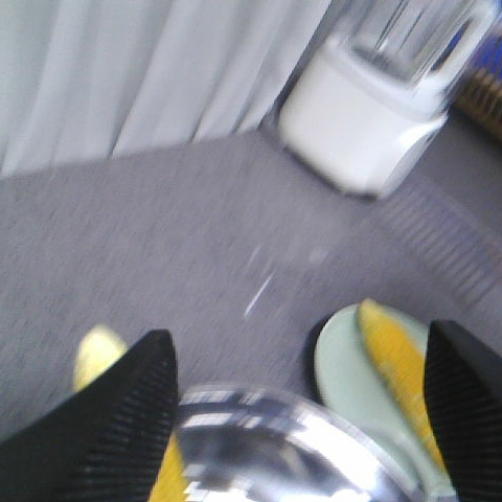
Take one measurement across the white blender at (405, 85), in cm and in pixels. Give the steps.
Actual size ≈ 19.2 cm
Endpoints: (332, 34), (445, 114)
Size in pixels = √((445 − 332)² + (114 − 34)²) = 138 px
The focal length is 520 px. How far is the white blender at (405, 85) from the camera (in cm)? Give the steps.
Distance from the camera = focal length × actual size ÷ size in pixels = 520 × 19.2 ÷ 138 = 72.3 cm
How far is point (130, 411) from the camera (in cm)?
8.7
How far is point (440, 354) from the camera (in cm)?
10.7
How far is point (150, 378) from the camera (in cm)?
9.7
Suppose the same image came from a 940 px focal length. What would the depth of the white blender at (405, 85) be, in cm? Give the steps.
Distance from the camera = focal length × actual size ÷ size in pixels = 940 × 19.2 ÷ 138 = 130.8 cm
